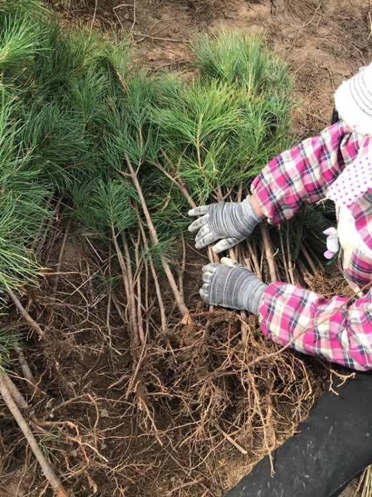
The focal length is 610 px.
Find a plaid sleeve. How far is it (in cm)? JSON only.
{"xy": [302, 173], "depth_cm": 158.7}
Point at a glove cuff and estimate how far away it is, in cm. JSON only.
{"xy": [249, 213], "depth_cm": 164.0}
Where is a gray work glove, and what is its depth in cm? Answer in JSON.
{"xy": [224, 223], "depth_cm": 164.2}
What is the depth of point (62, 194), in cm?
166.2
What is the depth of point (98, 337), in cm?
165.8
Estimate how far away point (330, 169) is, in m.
1.556
